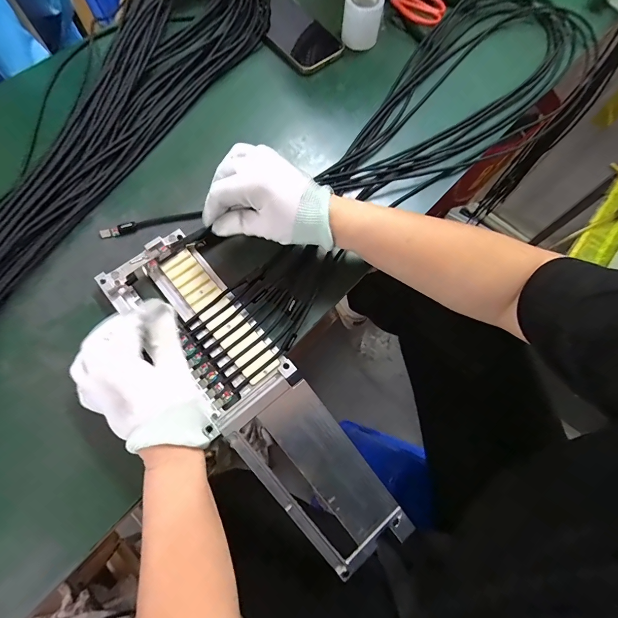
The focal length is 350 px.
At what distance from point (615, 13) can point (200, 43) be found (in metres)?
0.63

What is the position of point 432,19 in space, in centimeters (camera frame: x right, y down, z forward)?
(17.6, -41.6, 50.3)

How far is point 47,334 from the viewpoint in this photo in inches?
13.57

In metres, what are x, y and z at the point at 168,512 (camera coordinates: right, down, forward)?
(-0.104, 0.151, 0.261)

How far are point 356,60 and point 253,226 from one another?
33.4 centimetres

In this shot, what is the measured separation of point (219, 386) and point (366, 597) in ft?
1.02

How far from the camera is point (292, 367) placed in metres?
0.33

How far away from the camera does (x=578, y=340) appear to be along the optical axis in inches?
10.28

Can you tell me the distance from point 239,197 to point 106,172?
0.21 m

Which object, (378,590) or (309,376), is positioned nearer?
(378,590)

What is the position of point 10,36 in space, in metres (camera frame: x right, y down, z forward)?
(-0.380, -0.348, 0.447)

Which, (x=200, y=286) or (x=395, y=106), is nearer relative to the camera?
(x=200, y=286)

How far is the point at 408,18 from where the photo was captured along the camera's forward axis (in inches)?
19.96

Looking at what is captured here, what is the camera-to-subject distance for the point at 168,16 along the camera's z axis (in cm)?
49.0

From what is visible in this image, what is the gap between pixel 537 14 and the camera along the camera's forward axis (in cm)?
52.7

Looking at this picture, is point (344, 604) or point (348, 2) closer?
point (344, 604)

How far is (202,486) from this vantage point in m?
0.28

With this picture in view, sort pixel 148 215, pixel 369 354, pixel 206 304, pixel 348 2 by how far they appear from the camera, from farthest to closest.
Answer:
1. pixel 369 354
2. pixel 348 2
3. pixel 148 215
4. pixel 206 304

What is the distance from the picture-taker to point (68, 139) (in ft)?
1.35

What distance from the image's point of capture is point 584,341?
0.840 feet

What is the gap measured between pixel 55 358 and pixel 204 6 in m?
0.51

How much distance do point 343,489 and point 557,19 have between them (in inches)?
27.85

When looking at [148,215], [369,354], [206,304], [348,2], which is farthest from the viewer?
[369,354]
